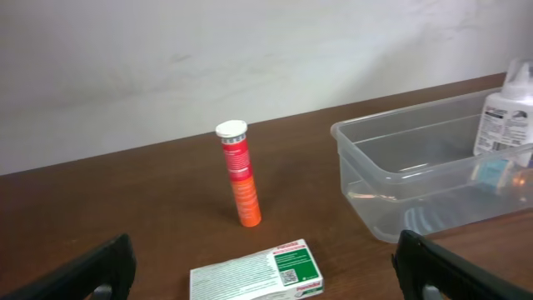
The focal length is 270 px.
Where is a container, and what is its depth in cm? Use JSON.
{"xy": [422, 187], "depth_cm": 25.2}
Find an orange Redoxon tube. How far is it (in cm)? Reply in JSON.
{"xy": [230, 130], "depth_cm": 28.6}
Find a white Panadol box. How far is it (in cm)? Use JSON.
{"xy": [275, 274], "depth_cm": 25.2}
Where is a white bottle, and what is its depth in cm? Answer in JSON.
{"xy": [505, 124], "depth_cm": 34.5}
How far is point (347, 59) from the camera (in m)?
0.614
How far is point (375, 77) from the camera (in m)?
0.646
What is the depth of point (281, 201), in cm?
38.6
